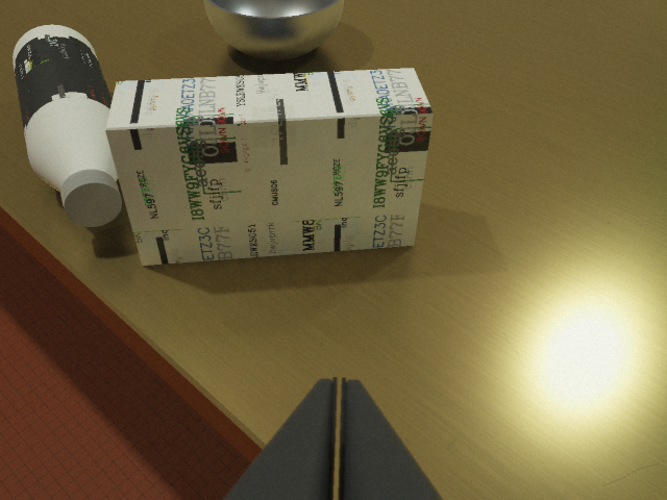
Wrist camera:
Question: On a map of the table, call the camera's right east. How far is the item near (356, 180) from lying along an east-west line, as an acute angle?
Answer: Approx. 7 degrees.

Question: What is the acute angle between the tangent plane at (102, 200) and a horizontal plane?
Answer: Approx. 90 degrees.

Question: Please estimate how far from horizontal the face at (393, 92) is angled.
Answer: Approx. 0 degrees.

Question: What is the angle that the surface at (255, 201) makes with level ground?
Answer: Approx. 90 degrees.

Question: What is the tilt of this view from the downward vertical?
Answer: Approx. 46 degrees.

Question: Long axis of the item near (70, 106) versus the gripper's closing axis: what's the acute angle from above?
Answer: Approx. 64 degrees.

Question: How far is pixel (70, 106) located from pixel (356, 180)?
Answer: Approx. 17.3 cm.

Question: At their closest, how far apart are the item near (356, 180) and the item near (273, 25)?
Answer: Approx. 15.6 cm.

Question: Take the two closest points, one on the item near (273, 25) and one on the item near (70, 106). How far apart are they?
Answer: Approx. 9.2 cm.

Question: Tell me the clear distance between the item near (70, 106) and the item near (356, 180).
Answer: Approx. 0.8 cm.

